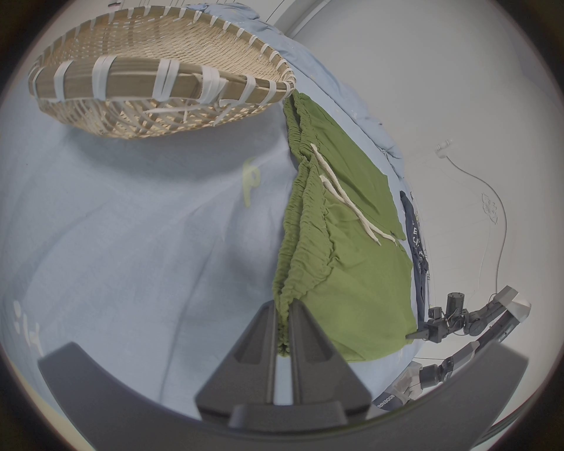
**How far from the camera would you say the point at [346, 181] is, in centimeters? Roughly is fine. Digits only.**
22

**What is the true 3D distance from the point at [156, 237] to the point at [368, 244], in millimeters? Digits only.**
263

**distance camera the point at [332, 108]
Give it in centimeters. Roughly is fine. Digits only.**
42

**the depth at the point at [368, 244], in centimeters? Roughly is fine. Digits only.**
22

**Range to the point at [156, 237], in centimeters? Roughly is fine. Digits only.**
8

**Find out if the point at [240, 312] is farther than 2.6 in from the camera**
Yes.

